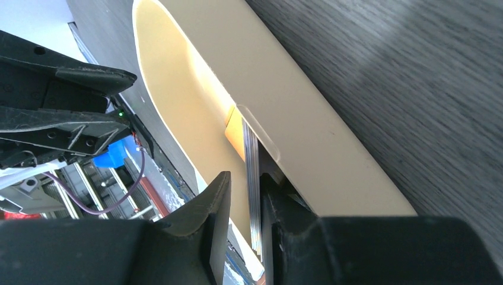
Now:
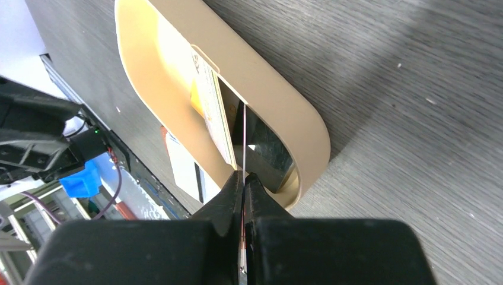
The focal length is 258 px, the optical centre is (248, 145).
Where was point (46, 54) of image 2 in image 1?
[74, 23]
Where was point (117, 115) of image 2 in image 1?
[142, 104]
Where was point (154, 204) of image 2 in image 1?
[175, 194]
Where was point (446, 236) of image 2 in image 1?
out of view
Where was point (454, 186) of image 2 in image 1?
out of view
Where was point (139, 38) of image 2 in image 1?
[164, 50]
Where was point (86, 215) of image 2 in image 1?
[115, 172]
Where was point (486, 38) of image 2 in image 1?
out of view
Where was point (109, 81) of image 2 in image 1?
[133, 70]
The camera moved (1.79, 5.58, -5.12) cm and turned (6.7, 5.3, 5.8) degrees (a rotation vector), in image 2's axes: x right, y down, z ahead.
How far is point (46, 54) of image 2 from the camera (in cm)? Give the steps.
Match in image 1: (74, 23)
Lens distortion: small
With the camera's turn undone = (74, 23) rotated by (-6.7, -5.3, -5.8) degrees = (35, 70)
Parallax in y = 70 - 54 = 16 px
Pixels from centre = 70 - 145 = -75 px
Depth = (focal length × move down - pixels from centre × move ahead) / parallax = (258 × 5.58 - (-75) × (-5.12)) / 16 = (1439.64 - 384) / 16 = 1055.64 / 16 = 66.0 cm
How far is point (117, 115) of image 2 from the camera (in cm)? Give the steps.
Match in image 1: (142, 104)
Lens distortion: small
With the camera's turn undone = (142, 104) rotated by (-6.7, -5.3, -5.8) degrees = (112, 146)
Parallax in y = 146 - 115 = 31 px
Pixels from centre = 146 - 145 = 1 px
Depth = (focal length × move down - pixels from centre × move ahead) / parallax = (258 × 5.58 - 1 × (-5.12)) / 31 = (1439.64 - (-5.12)) / 31 = 1444.76 / 31 = 46.6 cm
